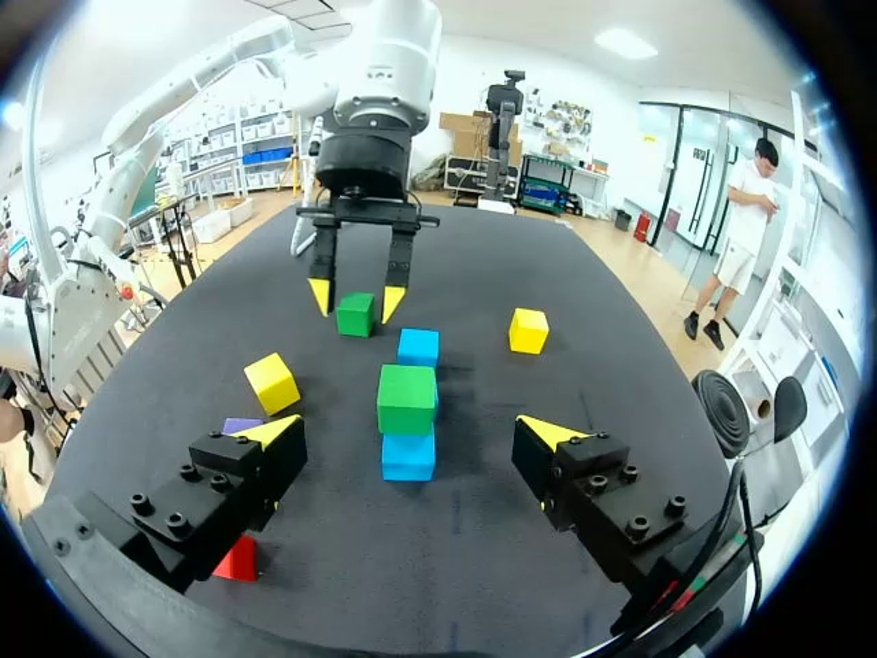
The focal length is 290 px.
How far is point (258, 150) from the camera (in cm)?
352.0
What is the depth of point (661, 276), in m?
2.370
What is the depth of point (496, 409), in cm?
21.2
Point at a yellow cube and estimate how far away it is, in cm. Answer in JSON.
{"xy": [269, 376], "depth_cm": 18.4}
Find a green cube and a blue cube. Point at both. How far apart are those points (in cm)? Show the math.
Green cube: at (406, 390), depth ≈ 15.2 cm
Blue cube: at (418, 343), depth ≈ 22.6 cm
Difference in the image plane ≈ 2.0 cm
Depth difference = 22.6 - 15.2 = 7.4 cm
Straight-line distance = √(difference in the image plane² + depth difference²) = √(2.0² + 7.4²) = 7.7 cm
